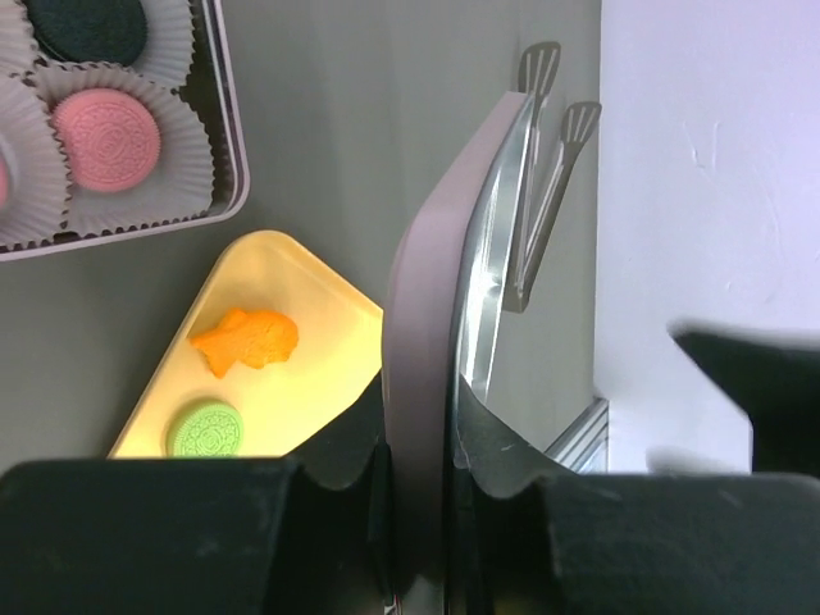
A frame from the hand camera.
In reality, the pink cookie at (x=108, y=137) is 0.04m wide.
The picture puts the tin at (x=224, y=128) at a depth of 0.23m.
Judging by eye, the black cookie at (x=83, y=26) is 0.20m from the camera.
